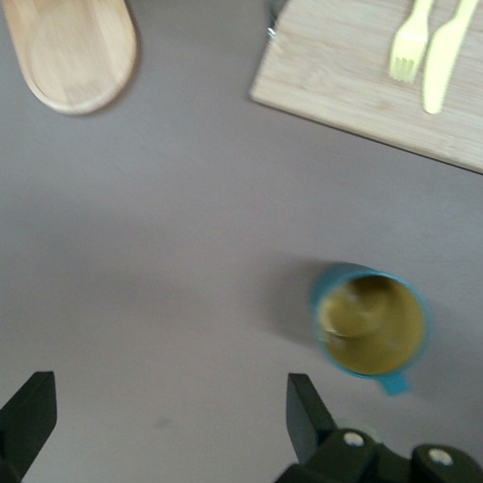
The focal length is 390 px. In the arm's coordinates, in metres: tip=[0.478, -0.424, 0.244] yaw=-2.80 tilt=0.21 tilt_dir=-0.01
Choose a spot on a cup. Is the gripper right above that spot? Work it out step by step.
Cup: at (372, 330)
Spot straight below the gripper: (234, 302)
Gap right in the image ≈ 0.131 m
Gap up in the image ≈ -0.023 m
Image right, in the arm's axes = (cos(yaw), sin(yaw)) = (cos(-2.80), sin(-2.80)) = (-0.942, -0.335)
Image up, in the arm's axes = (-sin(yaw), cos(yaw)) = (0.335, -0.942)
Move = gap right × image right + gap up × image up = 0.131 × (-0.942, -0.335) + (-0.023) × (0.335, -0.942) = (-0.131, -0.022) m
New position = tip + move = (0.478, -0.424) + (-0.131, -0.022) = (0.347, -0.446) m
Length of the move = √((-0.131)² + (-0.022)²) = 0.133 m
Lined up (within 0.02 m)? 0.133 ≥ 0.02, so no
